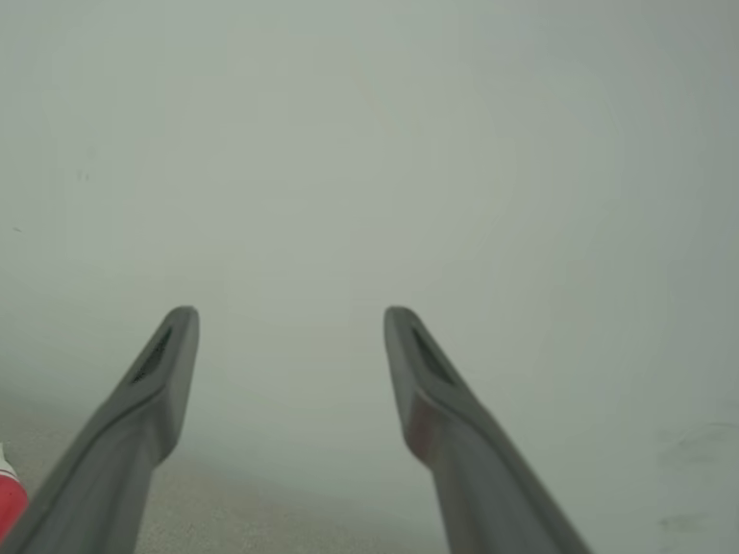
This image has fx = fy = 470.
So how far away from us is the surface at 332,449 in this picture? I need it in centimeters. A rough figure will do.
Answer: roughly 58 centimeters
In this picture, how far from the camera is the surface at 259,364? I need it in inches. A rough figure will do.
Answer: roughly 22 inches
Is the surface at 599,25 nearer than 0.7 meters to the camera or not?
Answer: yes
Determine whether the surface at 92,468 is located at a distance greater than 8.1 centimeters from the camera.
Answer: no
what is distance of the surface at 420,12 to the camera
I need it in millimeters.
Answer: roughly 471 millimeters
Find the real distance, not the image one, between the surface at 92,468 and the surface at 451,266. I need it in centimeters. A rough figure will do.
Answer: roughly 48 centimeters
